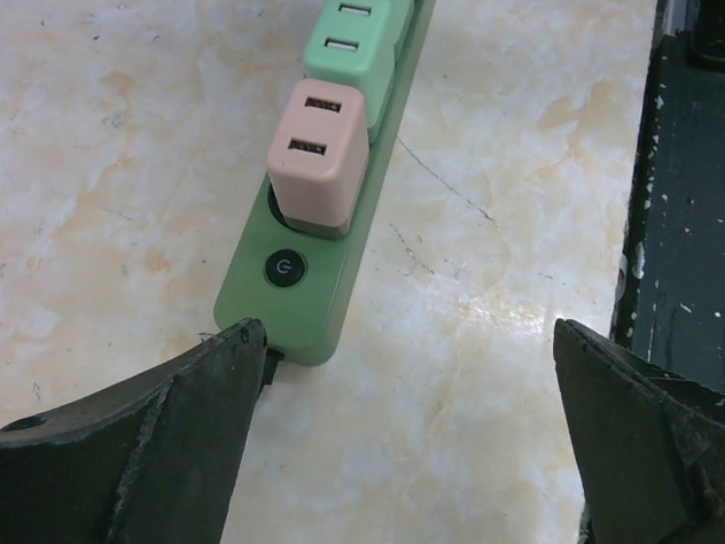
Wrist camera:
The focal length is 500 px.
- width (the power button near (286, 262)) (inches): 0.6
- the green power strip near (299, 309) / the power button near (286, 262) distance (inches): 0.8
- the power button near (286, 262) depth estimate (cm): 19.6
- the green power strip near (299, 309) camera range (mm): 191
